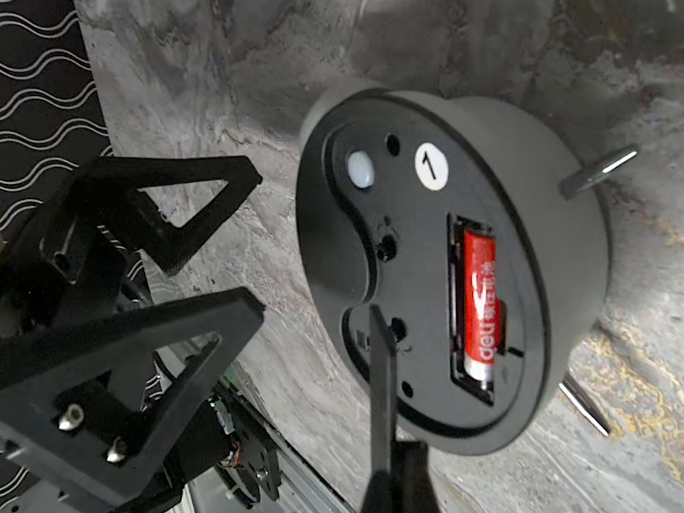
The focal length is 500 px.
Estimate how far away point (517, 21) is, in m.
0.169
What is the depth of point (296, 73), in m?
0.277
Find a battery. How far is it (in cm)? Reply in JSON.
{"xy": [478, 245], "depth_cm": 14.1}
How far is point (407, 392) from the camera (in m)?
0.189
